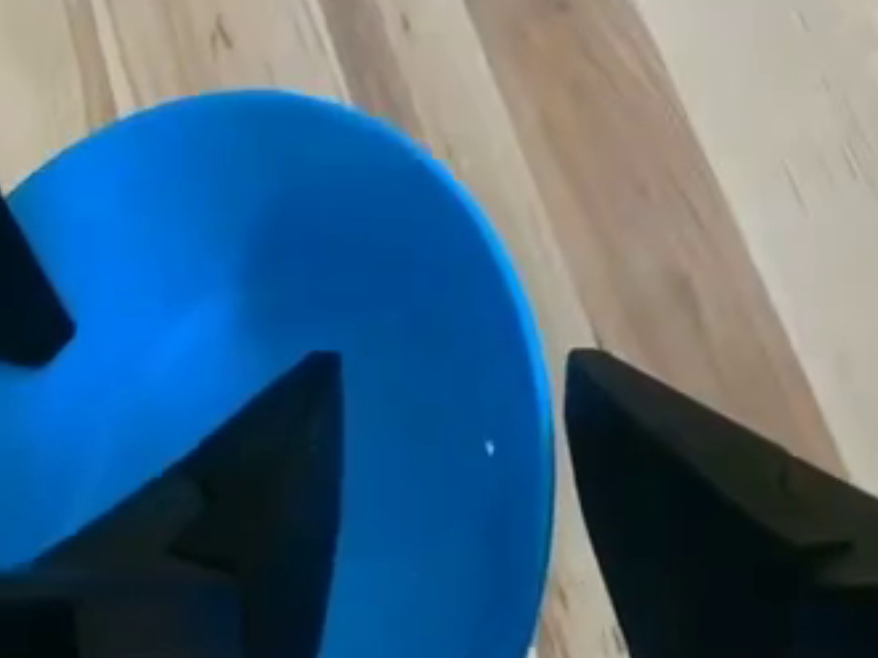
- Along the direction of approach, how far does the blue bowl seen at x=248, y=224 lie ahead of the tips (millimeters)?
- 43 millimeters
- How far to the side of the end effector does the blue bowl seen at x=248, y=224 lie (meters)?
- 0.035 meters left
